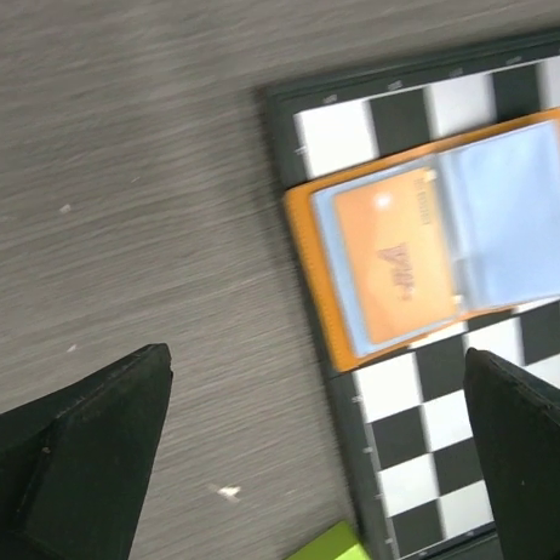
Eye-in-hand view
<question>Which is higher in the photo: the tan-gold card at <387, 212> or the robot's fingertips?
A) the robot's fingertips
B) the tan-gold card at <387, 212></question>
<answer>B</answer>
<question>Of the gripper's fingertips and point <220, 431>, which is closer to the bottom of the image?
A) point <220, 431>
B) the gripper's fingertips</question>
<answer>A</answer>
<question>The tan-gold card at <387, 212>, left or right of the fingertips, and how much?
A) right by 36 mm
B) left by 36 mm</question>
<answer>A</answer>
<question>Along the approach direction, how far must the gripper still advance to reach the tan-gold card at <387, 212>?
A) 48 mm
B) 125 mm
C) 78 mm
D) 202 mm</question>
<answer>B</answer>
